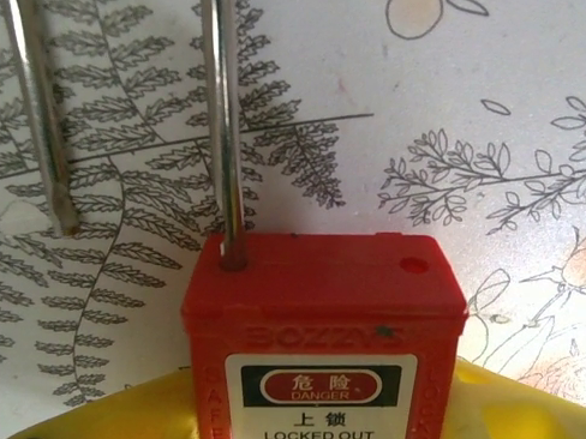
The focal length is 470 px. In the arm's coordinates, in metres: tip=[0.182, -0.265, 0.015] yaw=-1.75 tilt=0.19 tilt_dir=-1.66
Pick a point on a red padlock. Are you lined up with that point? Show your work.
Red padlock: pixel (320, 319)
Going straight down, the gripper lands at: (321, 382)
Offset right in the image ≈ -0.004 m
Offset up in the image ≈ 0.032 m
Image right, in the arm's axes = (cos(yaw), sin(yaw)) = (cos(-1.75), sin(-1.75)) = (-0.178, -0.984)
Image up, in the arm's axes = (-sin(yaw), cos(yaw)) = (0.984, -0.178)
Move = offset right × image right + offset up × image up = -0.004 × (-0.178, -0.984) + 0.032 × (0.984, -0.178) = (0.032, -0.002) m
Goal = tip + move = (0.182, -0.265) + (0.032, -0.002) = (0.214, -0.267) m
Distance to move = √(0.032² + (-0.002)²) = 0.032 m
Lined up (within 0.02 m)? 0.032 ≥ 0.02, so no
